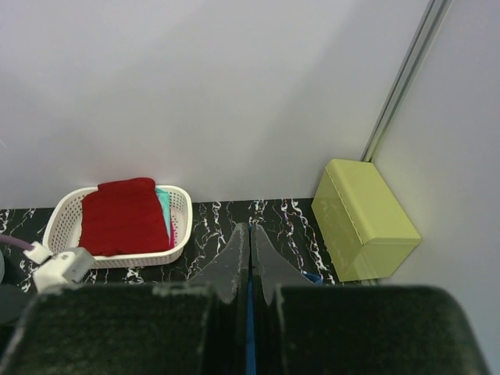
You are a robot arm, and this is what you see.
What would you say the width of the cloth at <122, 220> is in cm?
22.0
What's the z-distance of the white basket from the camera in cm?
80.4
